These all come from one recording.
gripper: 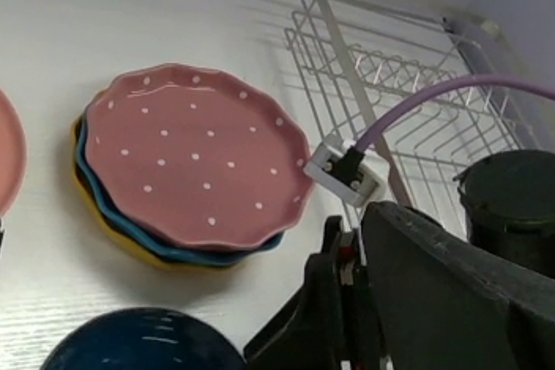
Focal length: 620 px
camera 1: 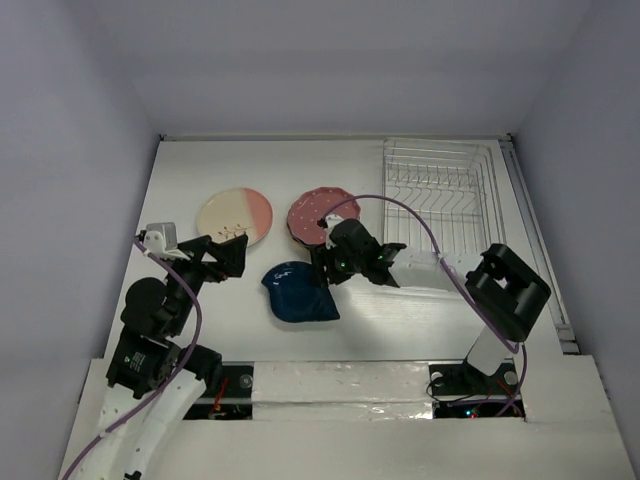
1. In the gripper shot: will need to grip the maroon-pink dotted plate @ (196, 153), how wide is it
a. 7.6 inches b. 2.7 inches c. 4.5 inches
a
